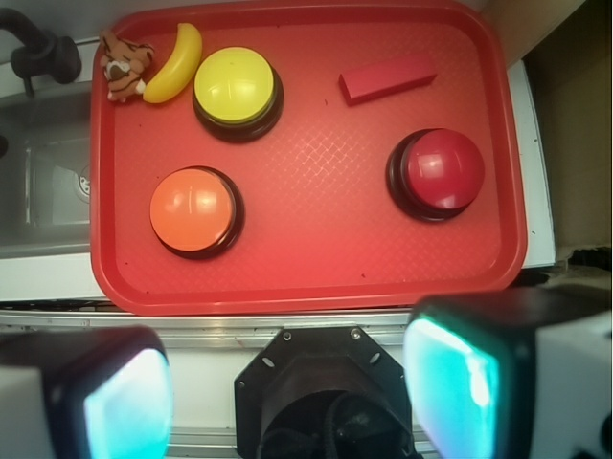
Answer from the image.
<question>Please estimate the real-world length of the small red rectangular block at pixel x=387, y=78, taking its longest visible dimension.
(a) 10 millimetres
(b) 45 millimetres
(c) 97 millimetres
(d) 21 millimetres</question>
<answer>(c)</answer>
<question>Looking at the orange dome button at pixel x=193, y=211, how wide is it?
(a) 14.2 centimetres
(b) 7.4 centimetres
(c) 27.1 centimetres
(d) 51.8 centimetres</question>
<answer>(b)</answer>
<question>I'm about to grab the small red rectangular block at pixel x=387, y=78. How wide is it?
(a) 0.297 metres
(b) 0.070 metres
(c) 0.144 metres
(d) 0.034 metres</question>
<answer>(d)</answer>
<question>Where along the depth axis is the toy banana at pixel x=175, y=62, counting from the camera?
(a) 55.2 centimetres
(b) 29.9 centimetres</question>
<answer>(b)</answer>
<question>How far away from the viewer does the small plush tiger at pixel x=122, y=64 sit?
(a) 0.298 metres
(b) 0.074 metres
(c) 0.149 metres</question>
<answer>(a)</answer>
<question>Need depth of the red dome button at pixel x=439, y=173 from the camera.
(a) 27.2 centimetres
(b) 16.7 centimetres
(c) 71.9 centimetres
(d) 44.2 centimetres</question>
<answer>(a)</answer>
